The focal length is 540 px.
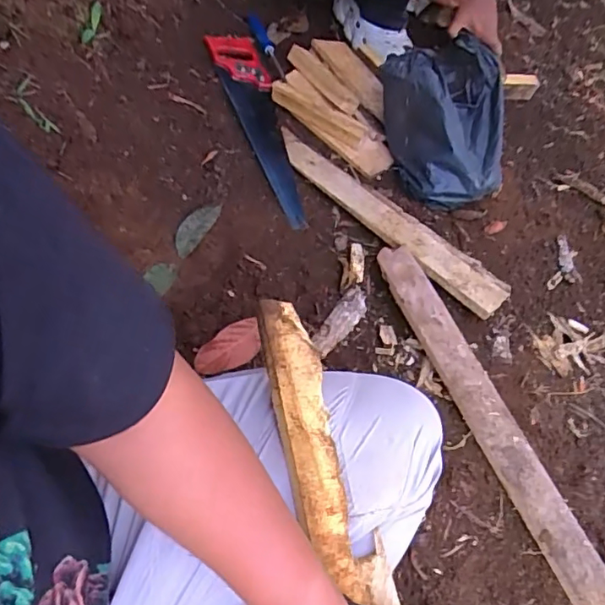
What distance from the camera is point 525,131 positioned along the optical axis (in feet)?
3.811

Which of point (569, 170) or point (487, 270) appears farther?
point (569, 170)

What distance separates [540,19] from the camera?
1484 millimetres

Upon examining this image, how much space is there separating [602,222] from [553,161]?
0.592ft

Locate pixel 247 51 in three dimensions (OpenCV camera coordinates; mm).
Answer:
(-102, -477, 1097)

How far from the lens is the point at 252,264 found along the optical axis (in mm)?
853

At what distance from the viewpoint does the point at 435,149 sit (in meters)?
0.952

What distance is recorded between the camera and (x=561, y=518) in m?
0.657

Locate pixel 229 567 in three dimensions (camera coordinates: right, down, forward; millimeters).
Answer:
(-52, 190, 375)

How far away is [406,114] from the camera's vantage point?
100.9 centimetres

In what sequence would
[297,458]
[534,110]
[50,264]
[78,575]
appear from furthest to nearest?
1. [534,110]
2. [297,458]
3. [78,575]
4. [50,264]

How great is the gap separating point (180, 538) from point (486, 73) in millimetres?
925

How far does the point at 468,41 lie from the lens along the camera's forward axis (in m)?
0.973

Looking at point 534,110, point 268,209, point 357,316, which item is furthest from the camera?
point 534,110

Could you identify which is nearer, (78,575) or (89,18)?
(78,575)

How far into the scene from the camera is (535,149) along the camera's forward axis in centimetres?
115.9

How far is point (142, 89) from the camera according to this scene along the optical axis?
0.986m

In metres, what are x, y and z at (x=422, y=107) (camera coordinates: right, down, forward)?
(0.212, -0.336, 0.962)

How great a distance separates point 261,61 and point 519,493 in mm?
934

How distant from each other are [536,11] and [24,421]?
1.641m

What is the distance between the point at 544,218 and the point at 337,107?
452 mm

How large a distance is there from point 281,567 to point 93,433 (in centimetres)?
16.2
